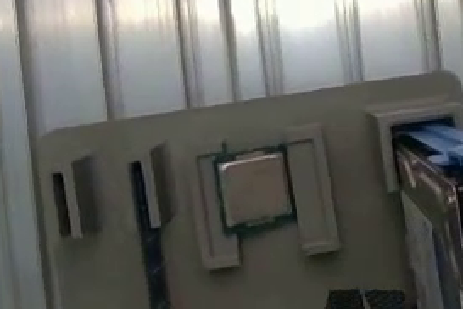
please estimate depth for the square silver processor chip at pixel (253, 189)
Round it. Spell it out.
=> Twelve inches
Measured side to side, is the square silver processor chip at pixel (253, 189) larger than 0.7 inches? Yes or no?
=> Yes
